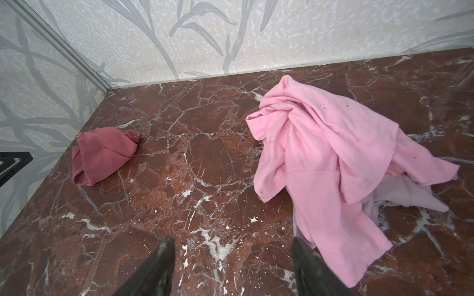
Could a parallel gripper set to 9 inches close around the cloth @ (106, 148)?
Yep
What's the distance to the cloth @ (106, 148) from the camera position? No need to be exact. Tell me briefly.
Somewhere near 17 inches.
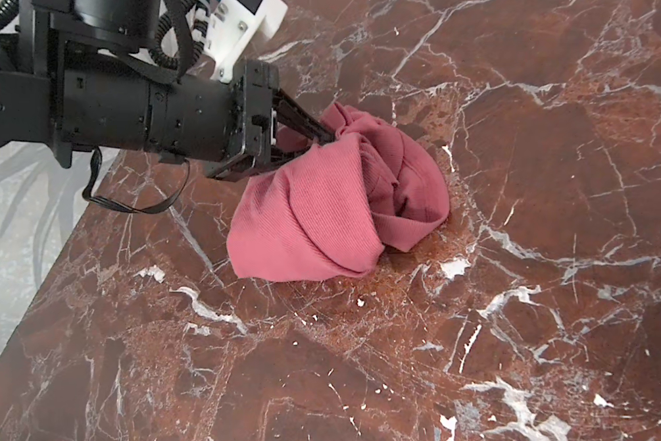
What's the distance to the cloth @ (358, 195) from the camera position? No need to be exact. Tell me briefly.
Somewhere near 12 inches.
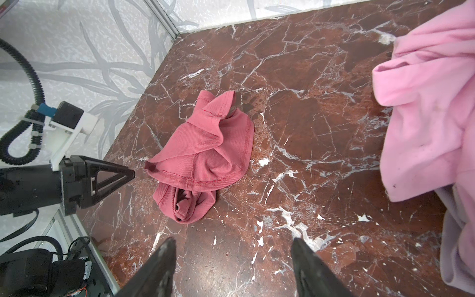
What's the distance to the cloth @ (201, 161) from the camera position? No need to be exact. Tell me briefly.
Somewhere near 12 inches.
